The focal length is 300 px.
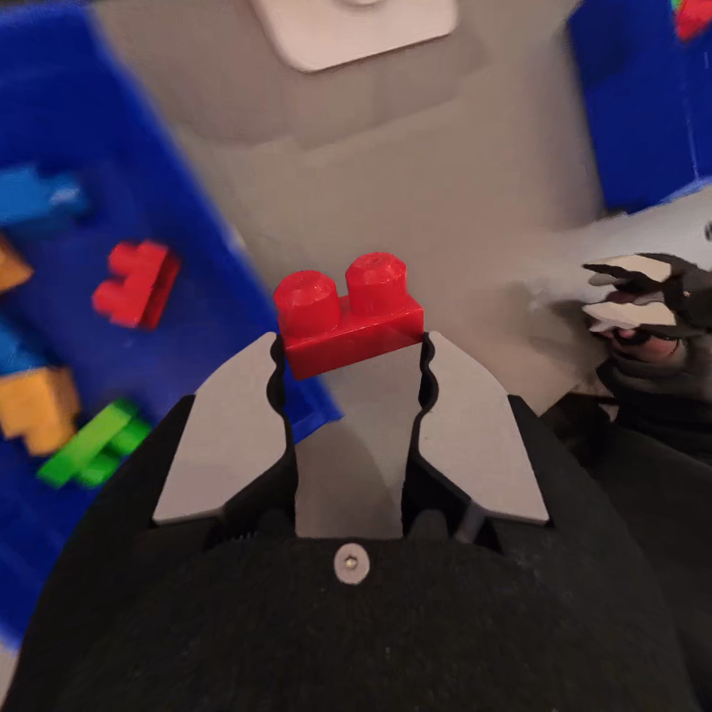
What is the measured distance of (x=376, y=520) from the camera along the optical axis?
0.342 m

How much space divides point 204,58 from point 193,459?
367 mm

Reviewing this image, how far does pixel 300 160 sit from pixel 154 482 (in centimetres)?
32.5

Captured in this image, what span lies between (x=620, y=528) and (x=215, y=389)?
0.103m

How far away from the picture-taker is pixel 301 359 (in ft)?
0.415

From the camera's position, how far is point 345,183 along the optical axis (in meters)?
0.317

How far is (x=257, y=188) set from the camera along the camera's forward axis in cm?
28.8

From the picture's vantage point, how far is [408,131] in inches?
13.34

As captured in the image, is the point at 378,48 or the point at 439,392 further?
the point at 378,48

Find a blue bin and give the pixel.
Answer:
(161,185)

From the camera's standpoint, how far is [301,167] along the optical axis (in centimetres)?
30.1

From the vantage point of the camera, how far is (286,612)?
0.044 meters

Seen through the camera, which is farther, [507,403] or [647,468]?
[647,468]

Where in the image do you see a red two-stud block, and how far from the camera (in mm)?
(346,319), 131 mm

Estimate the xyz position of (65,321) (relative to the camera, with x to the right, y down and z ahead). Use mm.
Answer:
(-234, -28, 241)

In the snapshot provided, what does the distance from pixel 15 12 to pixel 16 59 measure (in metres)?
0.021

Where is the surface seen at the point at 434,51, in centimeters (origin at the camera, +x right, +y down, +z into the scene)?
(9.0, -35.3, 34.6)

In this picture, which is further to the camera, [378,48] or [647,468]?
[647,468]

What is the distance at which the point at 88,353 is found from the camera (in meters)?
0.246
